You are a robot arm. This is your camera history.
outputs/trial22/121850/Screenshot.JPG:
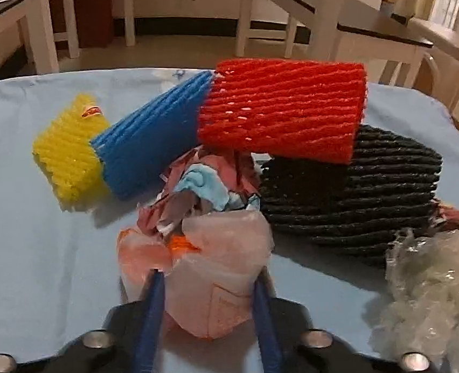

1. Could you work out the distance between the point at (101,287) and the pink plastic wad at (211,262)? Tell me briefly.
My estimate is 2.8 in.
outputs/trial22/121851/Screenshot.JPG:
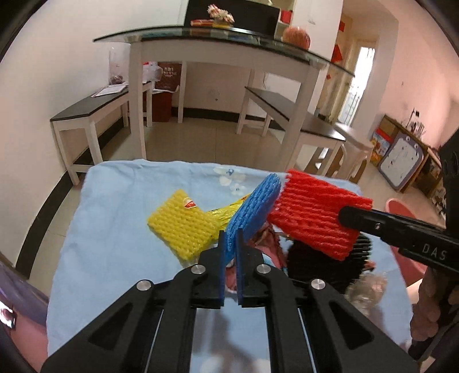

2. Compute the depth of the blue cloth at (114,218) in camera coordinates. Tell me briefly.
I'd say 7.3 in.
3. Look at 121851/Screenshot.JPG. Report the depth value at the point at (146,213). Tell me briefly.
Somewhere near 7.9 in.
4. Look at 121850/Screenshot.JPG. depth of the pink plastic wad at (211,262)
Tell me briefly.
Around 4.6 in.
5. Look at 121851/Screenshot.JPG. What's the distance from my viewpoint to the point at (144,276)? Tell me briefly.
Looks like 5.8 in.
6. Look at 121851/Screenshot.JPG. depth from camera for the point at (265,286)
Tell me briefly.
About 2.8 in.
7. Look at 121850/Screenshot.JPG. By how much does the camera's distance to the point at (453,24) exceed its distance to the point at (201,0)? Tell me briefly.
About 20.7 in further away.
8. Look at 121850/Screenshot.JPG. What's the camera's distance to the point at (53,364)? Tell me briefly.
Close to 2.5 in.
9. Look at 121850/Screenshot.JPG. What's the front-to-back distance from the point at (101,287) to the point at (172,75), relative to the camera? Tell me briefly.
I'd say 5.1 in.
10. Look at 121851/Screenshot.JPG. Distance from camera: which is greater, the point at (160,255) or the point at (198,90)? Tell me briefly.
The farther one is the point at (198,90).
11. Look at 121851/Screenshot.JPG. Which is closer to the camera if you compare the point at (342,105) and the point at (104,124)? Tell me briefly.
The point at (104,124) is closer to the camera.
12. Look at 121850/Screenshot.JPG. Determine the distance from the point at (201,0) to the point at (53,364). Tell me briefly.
Approximately 72.7 in.
